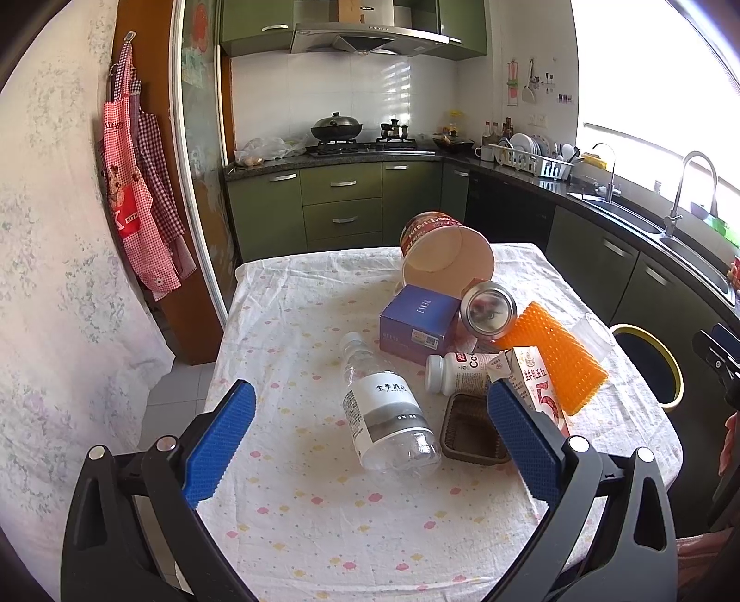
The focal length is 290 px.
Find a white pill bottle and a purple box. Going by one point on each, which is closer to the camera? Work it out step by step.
White pill bottle: at (456, 373), depth ≈ 26.1 cm
Purple box: at (416, 317), depth ≈ 31.0 cm
Depths: 26.1 < 31.0
Answer: white pill bottle
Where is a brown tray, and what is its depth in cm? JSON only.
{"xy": [467, 438], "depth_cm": 24.4}
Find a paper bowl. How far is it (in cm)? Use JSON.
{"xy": [444, 257], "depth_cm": 45.5}
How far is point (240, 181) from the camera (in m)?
1.287
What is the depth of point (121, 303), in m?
0.676
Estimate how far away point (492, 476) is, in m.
0.208
